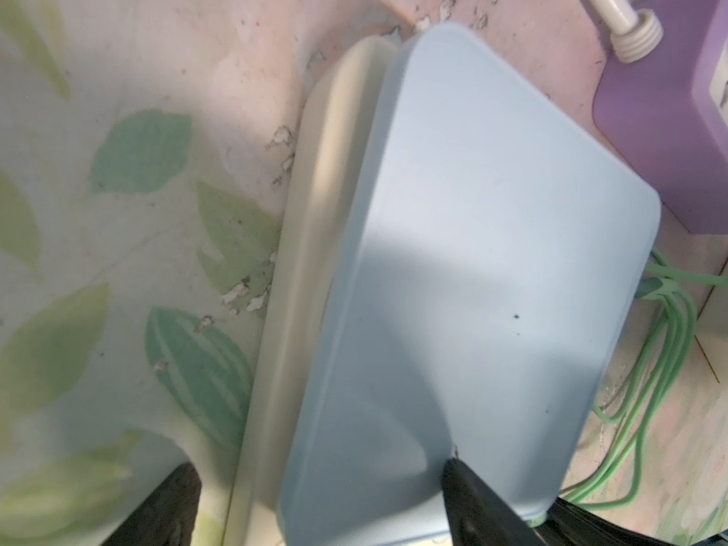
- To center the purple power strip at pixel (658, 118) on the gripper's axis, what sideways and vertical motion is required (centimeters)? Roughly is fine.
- Go 14cm to the right and 9cm up.
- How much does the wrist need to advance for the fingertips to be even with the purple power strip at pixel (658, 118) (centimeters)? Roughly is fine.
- 8cm more.
